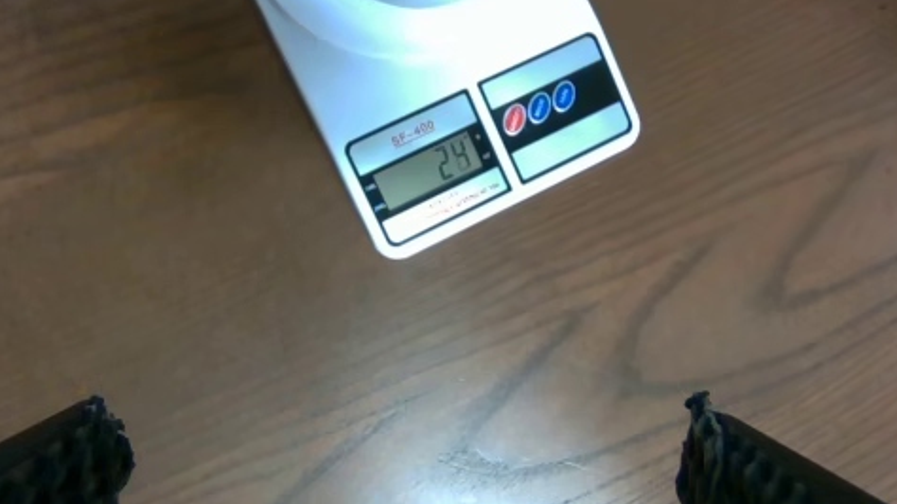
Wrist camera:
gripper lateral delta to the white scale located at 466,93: Right: 27 mm
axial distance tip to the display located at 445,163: 216 mm
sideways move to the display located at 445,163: Right: 17 mm
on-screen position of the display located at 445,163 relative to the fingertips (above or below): Above
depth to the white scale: 303 mm
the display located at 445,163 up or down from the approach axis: Down
